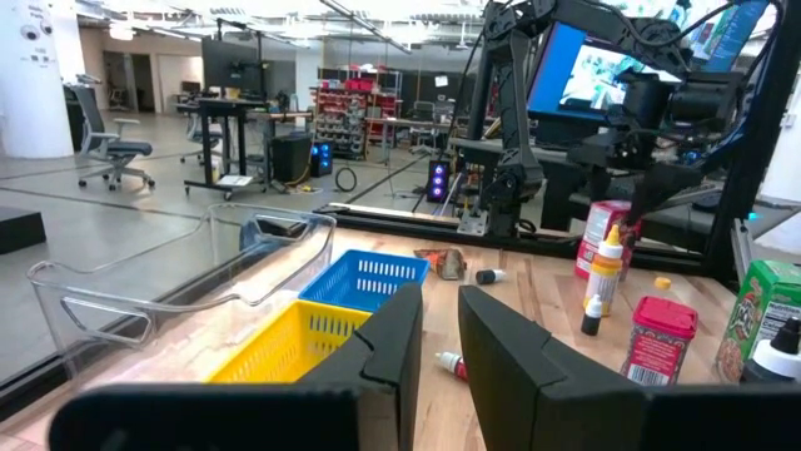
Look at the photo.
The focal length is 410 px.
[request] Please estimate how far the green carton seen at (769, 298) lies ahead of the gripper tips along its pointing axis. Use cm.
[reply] 23.3 cm
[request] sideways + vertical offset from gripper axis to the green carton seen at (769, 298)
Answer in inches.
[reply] right by 12.9 in, then down by 5.2 in
